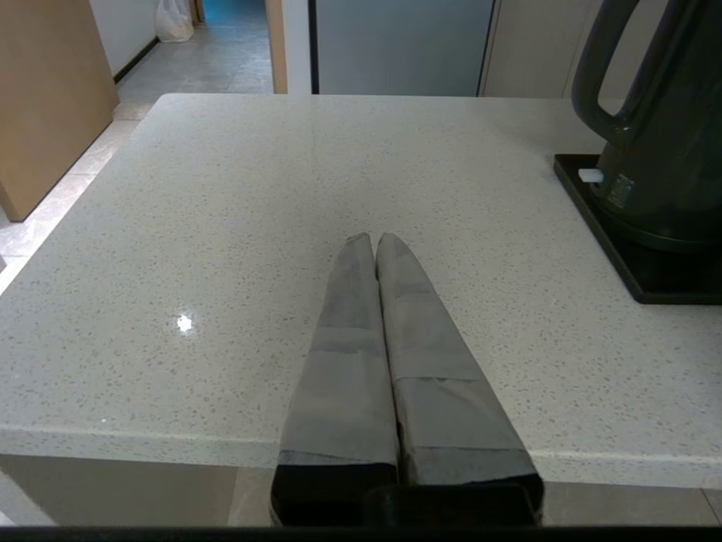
the spot at pixel 503,165 observed depth - 617 mm
camera range gap the spot at pixel 404,122 over the spot at pixel 192,287 - 276 mm
the spot at pixel 480,134 observed depth - 684 mm
camera depth of the spot at pixel 175,439 - 327 mm
the spot at pixel 235,373 z-depth - 367 mm
the spot at pixel 594,248 distance from lens - 499 mm
